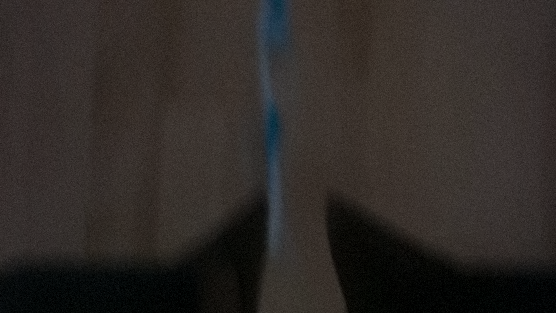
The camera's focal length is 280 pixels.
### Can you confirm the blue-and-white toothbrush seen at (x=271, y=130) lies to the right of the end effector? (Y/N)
N

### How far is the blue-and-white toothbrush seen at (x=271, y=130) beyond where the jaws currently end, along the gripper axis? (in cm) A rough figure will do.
8 cm

